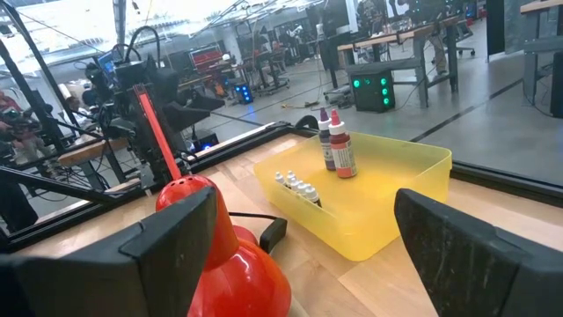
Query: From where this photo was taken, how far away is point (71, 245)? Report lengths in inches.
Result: Around 22.6 inches
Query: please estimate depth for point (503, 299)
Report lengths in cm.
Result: Around 6.1 centimetres
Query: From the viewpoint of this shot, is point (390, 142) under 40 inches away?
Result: Yes
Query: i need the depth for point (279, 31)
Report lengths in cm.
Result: Around 445.6 centimetres
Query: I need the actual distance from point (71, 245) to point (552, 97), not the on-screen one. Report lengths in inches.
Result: Around 118.5 inches
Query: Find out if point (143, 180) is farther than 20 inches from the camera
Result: Yes
